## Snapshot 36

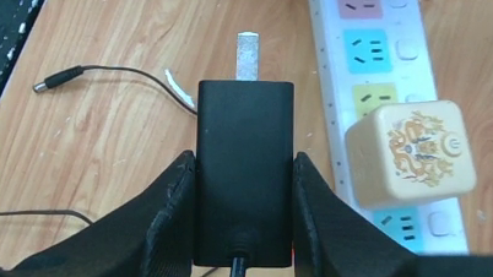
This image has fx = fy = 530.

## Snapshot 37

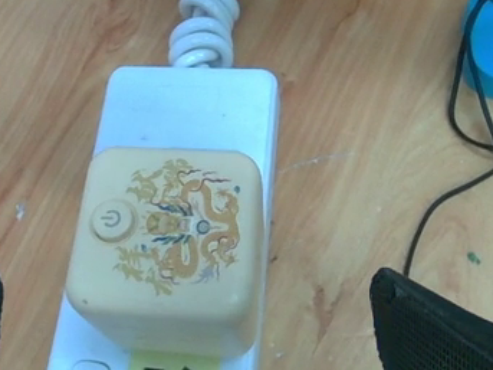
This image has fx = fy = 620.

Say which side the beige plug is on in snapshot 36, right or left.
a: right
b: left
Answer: a
